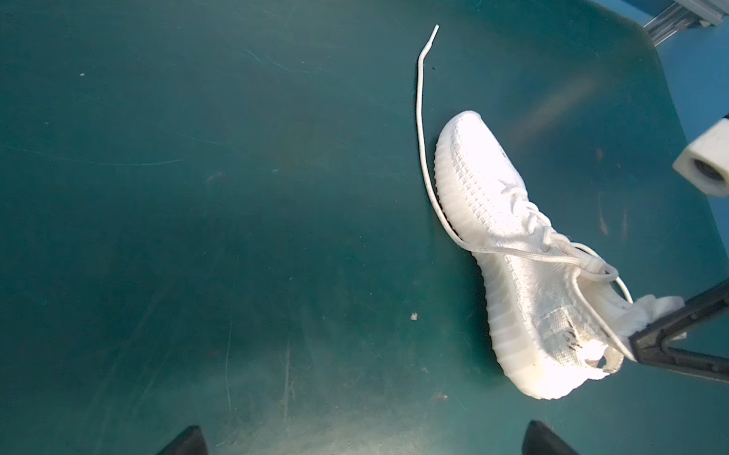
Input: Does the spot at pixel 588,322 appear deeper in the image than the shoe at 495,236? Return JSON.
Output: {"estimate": false}
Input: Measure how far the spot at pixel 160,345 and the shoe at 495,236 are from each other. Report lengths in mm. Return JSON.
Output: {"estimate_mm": 240}
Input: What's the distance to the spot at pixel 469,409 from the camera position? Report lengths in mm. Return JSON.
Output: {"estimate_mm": 245}
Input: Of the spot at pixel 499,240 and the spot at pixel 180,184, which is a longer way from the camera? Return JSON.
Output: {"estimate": "spot at pixel 499,240"}
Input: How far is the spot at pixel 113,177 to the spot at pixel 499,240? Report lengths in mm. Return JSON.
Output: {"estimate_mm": 266}
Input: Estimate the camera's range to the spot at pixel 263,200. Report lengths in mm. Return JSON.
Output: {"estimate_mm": 224}
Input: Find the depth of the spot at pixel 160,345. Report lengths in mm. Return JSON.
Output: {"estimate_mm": 175}
